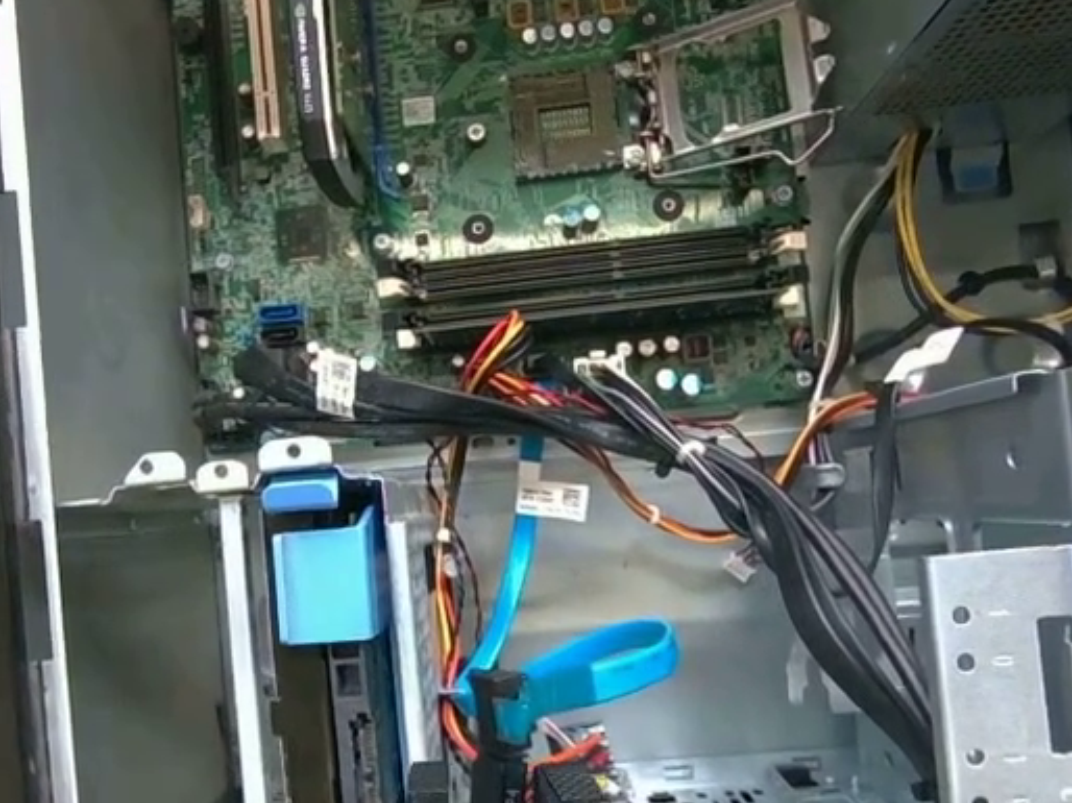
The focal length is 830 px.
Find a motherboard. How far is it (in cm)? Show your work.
Location: (426, 155)
Edges: (186, 193), (801, 193)
Span in the image = 801 - 186 = 615 px
Actual span ≈ 24.5 cm
Depth = focal length · actual span / span in the image = 830 · 24.5 / 615 = 33.1 cm
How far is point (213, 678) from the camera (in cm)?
33.4
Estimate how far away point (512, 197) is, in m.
0.329
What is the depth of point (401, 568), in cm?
20.1
